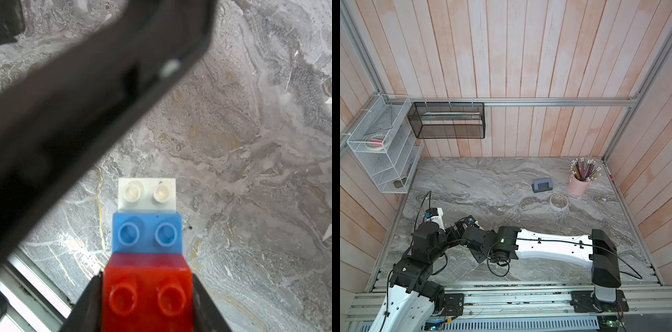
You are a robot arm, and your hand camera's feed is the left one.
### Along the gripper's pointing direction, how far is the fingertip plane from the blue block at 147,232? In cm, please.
0.7

